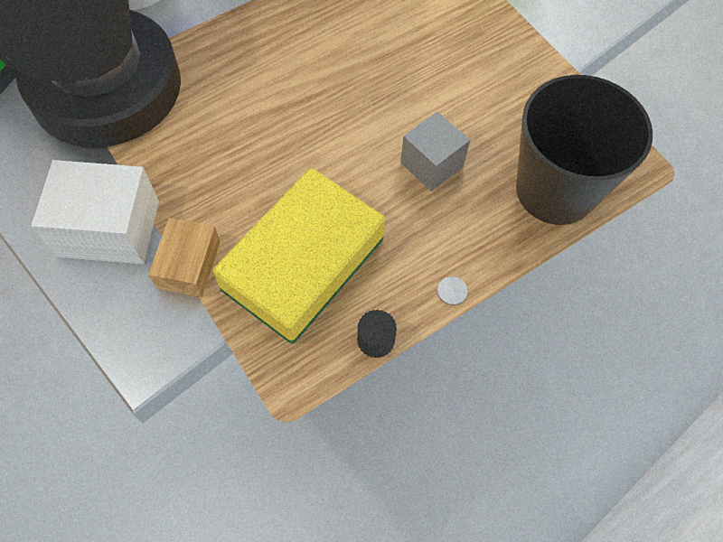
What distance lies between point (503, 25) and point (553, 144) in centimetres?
14.6

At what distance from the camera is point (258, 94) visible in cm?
59.9

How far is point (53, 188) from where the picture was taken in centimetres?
50.1

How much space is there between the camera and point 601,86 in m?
0.51

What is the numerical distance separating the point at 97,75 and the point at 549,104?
12.93 inches

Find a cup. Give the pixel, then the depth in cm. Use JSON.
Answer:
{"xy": [578, 143], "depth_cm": 55.2}

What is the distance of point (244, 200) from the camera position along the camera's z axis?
1.817 feet

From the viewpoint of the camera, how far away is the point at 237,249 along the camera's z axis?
0.50m

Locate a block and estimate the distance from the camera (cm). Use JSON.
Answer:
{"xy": [184, 257], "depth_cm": 50.5}

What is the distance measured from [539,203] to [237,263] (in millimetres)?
225

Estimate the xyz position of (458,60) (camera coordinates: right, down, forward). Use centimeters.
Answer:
(8.5, -18.4, 61.8)

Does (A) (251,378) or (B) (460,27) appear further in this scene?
(B) (460,27)

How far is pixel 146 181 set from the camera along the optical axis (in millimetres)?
520

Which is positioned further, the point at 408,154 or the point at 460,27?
the point at 460,27

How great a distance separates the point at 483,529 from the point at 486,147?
688 millimetres

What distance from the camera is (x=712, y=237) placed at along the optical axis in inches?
50.41

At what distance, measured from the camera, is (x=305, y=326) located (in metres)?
0.50

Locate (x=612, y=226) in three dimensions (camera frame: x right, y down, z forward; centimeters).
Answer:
(45.4, -8.1, 128.7)

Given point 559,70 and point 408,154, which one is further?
point 559,70
